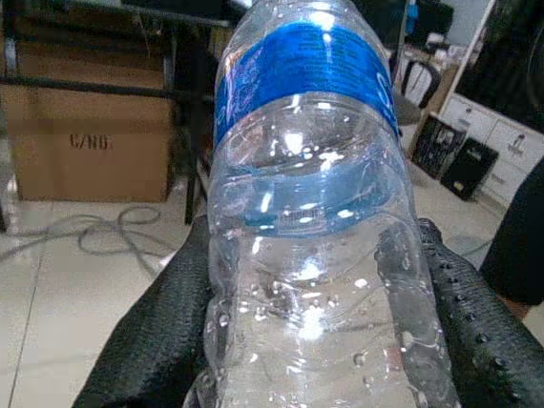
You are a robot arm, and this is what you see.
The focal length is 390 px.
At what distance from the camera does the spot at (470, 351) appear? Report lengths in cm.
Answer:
Somewhere near 6.0 cm.
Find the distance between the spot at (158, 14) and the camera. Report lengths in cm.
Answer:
I'd say 105.3 cm.
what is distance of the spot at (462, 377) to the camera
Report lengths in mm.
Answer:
Roughly 60 mm from the viewpoint.
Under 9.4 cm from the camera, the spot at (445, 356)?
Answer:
Yep.
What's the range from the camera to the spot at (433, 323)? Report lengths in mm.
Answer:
It's 65 mm away.
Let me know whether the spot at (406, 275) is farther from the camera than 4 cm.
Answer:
Yep.
